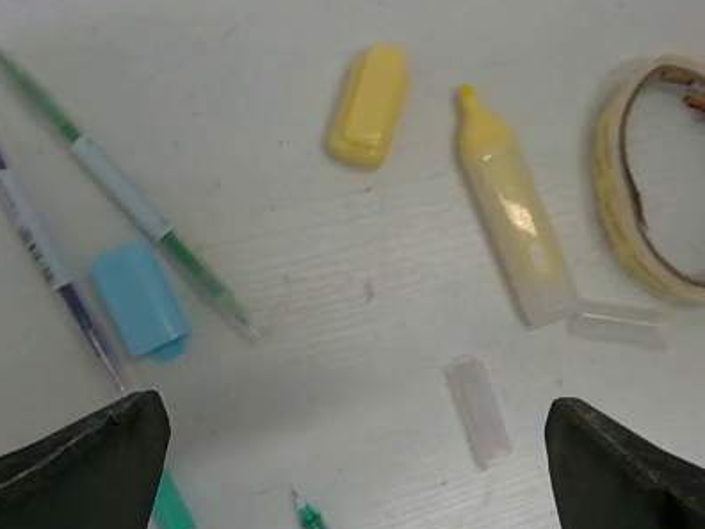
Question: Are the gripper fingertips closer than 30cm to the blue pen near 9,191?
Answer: Yes

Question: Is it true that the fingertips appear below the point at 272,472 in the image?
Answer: No

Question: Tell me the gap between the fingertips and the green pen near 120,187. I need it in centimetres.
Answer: 16.5cm

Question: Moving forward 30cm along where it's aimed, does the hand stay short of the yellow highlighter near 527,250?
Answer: No

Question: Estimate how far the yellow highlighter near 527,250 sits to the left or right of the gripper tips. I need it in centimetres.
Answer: 6.5cm to the right

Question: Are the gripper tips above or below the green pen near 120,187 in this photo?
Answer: Below

